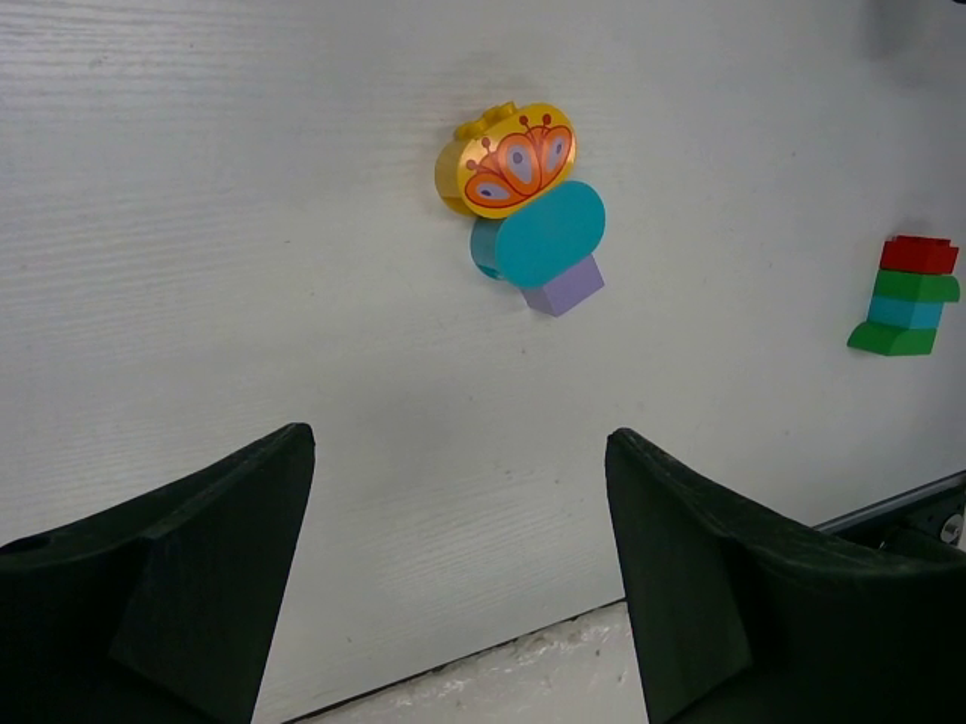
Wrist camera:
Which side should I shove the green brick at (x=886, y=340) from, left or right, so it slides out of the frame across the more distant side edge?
right
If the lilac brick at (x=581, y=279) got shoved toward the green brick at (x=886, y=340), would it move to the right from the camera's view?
yes
